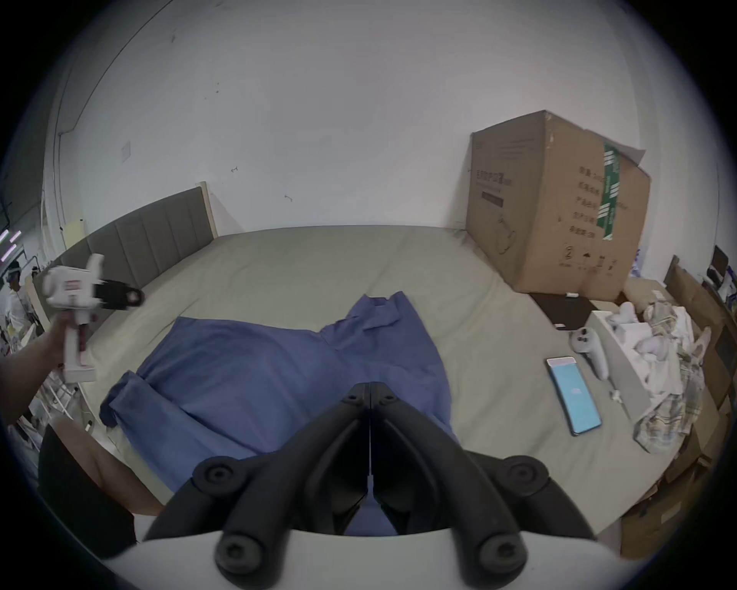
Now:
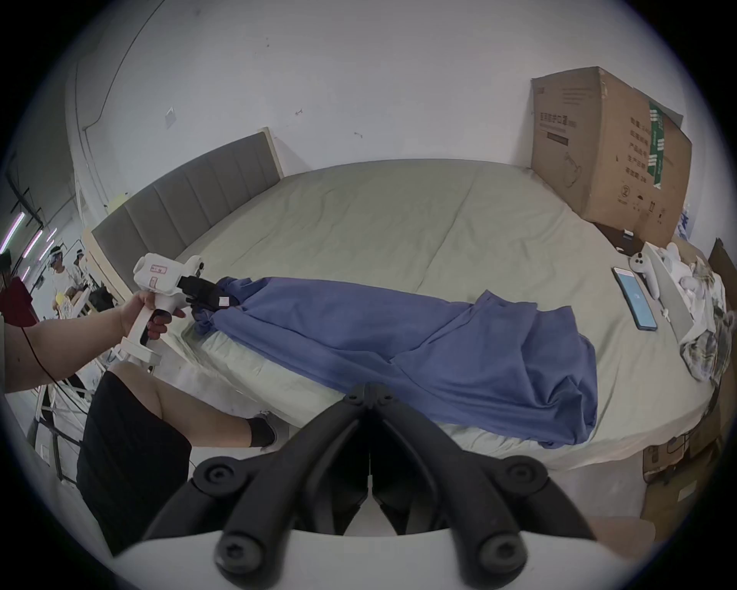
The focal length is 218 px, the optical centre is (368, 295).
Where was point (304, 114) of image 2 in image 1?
[239, 171]
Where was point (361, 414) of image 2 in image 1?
on the gripper
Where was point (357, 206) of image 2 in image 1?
[258, 295]
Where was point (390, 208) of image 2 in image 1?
[288, 301]
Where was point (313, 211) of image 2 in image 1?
[218, 295]
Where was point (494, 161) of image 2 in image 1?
[426, 225]
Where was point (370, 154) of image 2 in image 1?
[299, 218]
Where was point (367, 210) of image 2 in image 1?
[265, 301]
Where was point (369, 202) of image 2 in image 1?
[271, 289]
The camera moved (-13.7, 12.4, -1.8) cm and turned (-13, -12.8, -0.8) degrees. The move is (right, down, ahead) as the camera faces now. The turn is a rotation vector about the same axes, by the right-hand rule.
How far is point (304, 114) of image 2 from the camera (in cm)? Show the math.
In image 1: (239, 171)
Lens distortion: too large to triangulate
Depth ≈ 95.7 cm
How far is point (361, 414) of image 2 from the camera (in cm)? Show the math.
In image 1: it moves with the camera, so can't triangulate
Depth ≈ 8.2 cm
